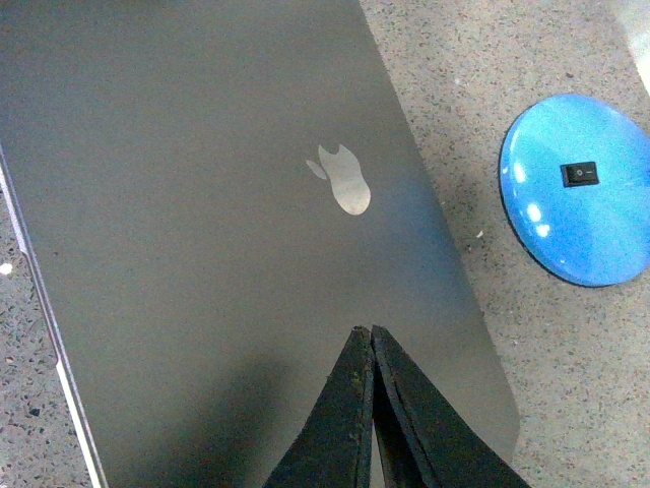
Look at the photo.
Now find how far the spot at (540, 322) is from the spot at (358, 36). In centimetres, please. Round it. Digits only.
22

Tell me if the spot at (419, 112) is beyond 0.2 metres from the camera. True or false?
true

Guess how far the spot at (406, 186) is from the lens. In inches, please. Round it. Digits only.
10

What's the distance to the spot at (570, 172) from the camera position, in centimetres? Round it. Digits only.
25

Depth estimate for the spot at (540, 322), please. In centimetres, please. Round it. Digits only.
26

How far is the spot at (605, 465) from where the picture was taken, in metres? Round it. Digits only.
0.26

